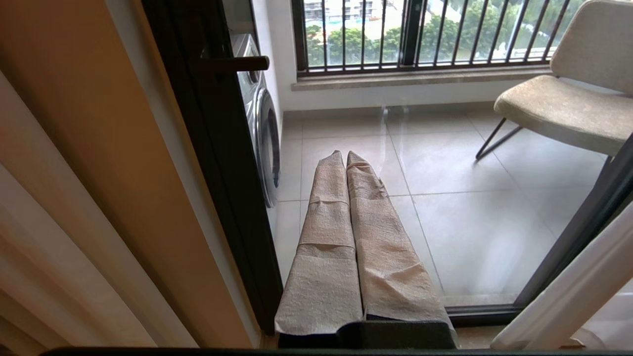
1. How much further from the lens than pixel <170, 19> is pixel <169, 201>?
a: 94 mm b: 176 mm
a
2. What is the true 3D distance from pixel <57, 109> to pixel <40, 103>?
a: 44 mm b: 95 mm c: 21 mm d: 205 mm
c
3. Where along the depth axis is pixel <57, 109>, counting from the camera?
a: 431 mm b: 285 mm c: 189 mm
a
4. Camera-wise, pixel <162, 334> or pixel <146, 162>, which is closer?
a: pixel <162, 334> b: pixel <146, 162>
b
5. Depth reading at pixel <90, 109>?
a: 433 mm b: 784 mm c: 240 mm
a
